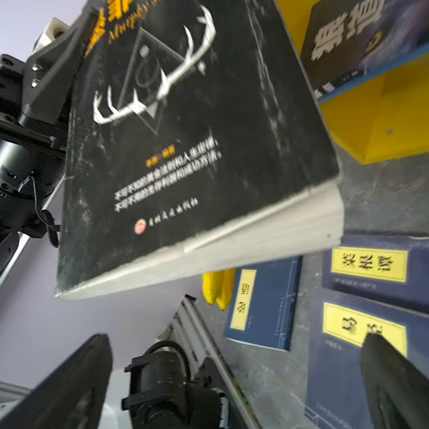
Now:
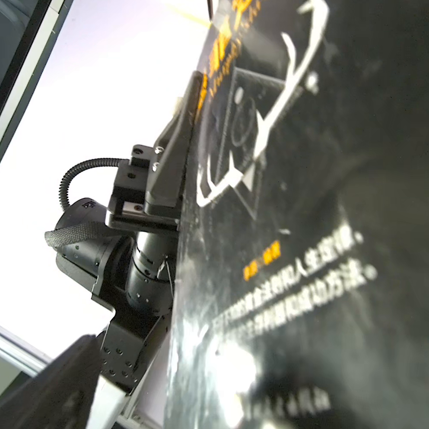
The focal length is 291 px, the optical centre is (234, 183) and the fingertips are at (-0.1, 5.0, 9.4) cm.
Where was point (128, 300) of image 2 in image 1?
out of view
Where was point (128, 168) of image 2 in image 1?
out of view
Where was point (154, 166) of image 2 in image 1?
[34, 82]
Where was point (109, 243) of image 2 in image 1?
out of view
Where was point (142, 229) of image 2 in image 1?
[11, 140]
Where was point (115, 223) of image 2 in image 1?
out of view
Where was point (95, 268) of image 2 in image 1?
out of view
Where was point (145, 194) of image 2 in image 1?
[22, 106]
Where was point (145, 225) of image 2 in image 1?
[15, 137]
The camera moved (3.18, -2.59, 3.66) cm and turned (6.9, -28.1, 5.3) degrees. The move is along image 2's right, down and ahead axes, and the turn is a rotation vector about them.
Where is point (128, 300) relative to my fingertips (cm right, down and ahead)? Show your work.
Match in image 1: out of view, so can't triangulate
Estimated depth ≈ 27.1 cm
Right of the camera ≈ -9.9 cm
Down from the camera ≈ 10.2 cm
From the fingertips = (right, down, depth) - fingertips = (-9.9, 10.2, 27.1) - (-0.1, 5.0, 9.4) = (-9.8, 5.2, 17.7) cm
Between the fingers? no
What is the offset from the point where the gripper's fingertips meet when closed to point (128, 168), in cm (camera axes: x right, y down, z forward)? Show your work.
Match in image 1: out of view, so can't triangulate
Estimated depth ≈ 22.6 cm
Right of the camera = (x - centre x) × depth / focal length = (128 - 234) × 22.6 / 291 = -8.2 cm
Down from the camera = (y - centre y) × depth / focal length = (168 - 183) × 22.6 / 291 = -1.2 cm
From the fingertips = (right, down, depth) - fingertips = (-8.2, -1.2, 22.6) - (-0.1, 5.0, 9.4) = (-8.1, -6.2, 13.2) cm
Between the fingers? no
